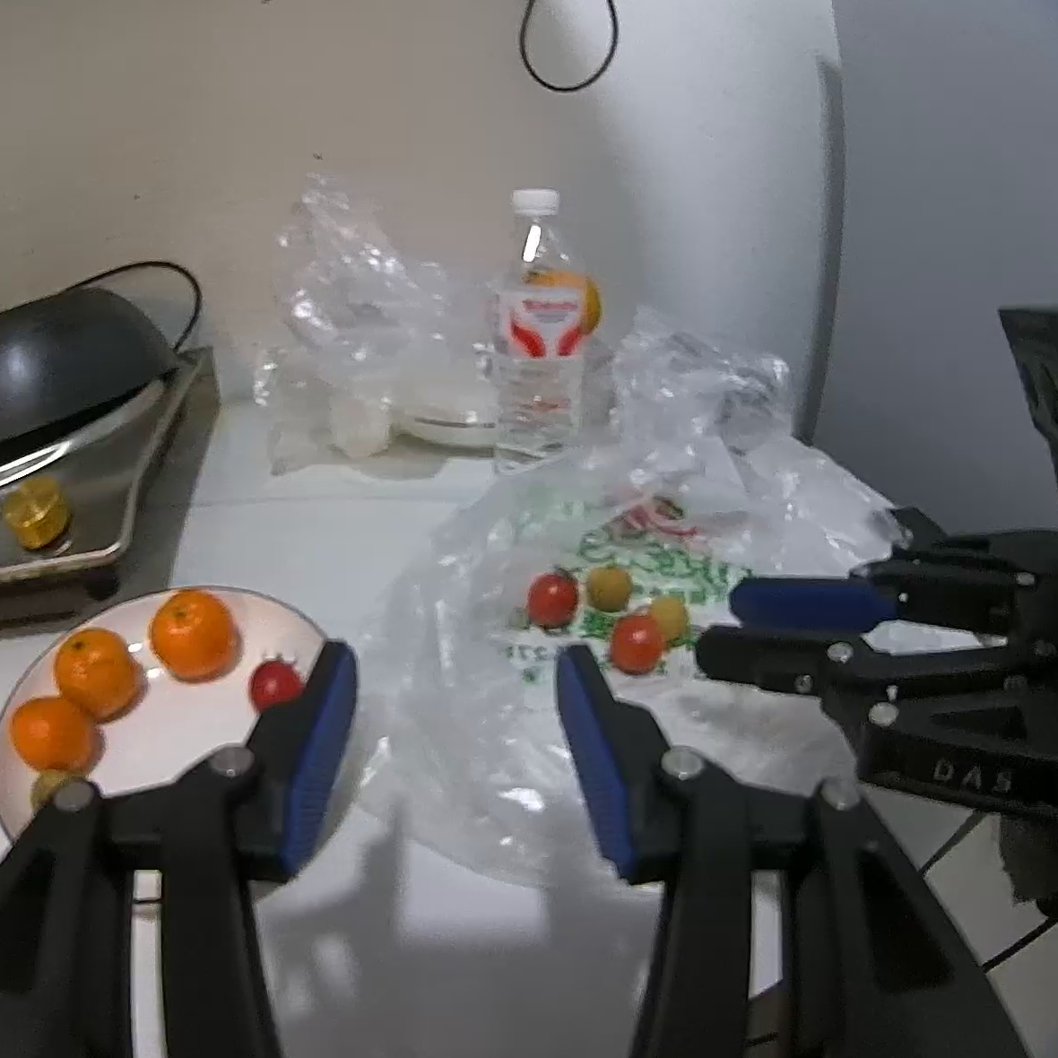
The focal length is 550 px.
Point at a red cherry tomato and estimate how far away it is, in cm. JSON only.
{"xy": [553, 595], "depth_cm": 28.0}
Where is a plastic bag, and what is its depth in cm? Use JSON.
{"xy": [389, 341], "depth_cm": 36.3}
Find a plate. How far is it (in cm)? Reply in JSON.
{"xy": [175, 721], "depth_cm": 22.3}
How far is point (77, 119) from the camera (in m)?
0.410
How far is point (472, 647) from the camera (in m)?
0.231
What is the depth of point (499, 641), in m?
0.275
